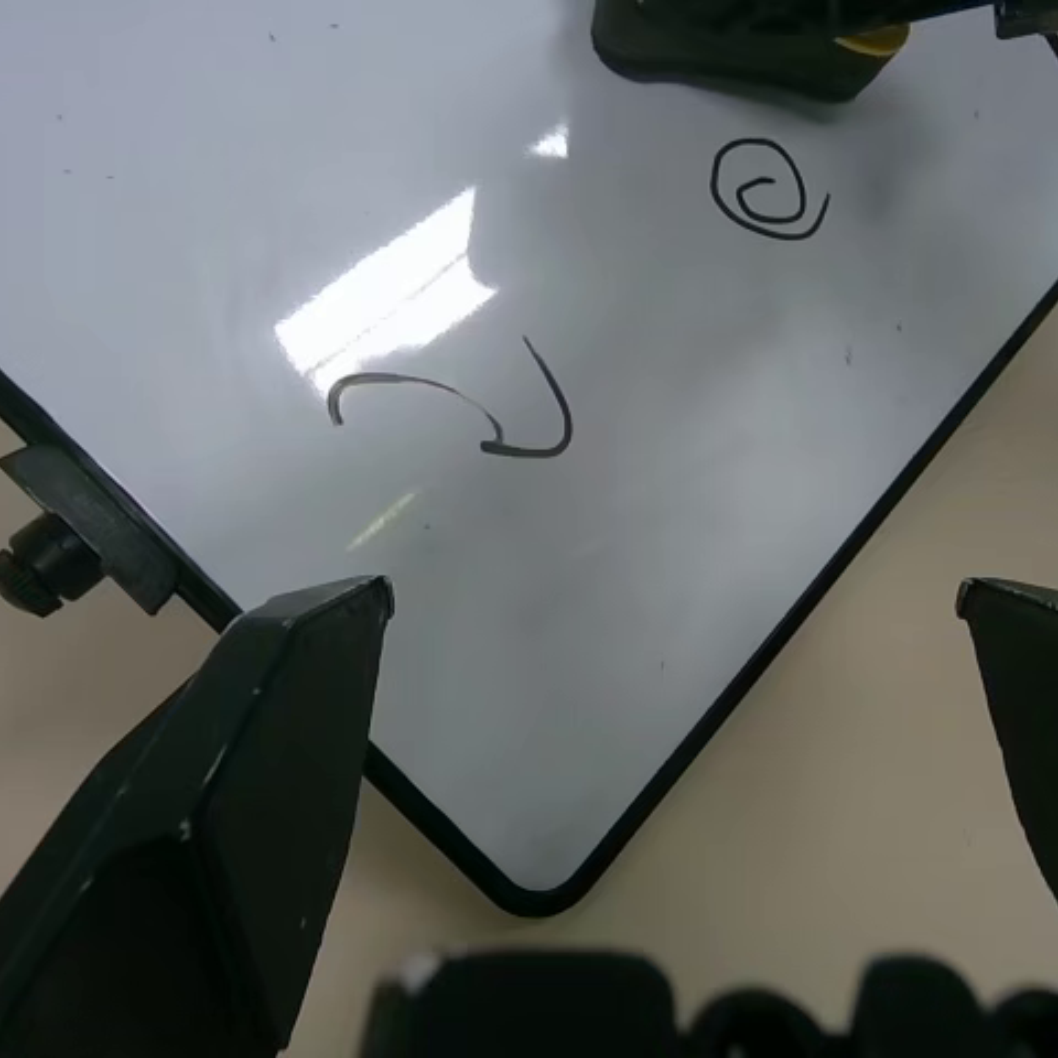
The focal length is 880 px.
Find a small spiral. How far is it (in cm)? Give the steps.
Location: (743, 214)
Edge pixels: (721, 148), (810, 237)
Apparent size = √((810 − 721)² + (237 − 148)²) = 126 px
Actual size ≈ 3.0 cm
Distance = focal length × actual size ÷ apparent size = 880 × 3.0 ÷ 126 = 21.0 cm
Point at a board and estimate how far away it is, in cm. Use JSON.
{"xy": [508, 329], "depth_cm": 17.4}
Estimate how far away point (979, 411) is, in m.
0.23
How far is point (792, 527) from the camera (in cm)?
19.8
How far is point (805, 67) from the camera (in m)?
0.20
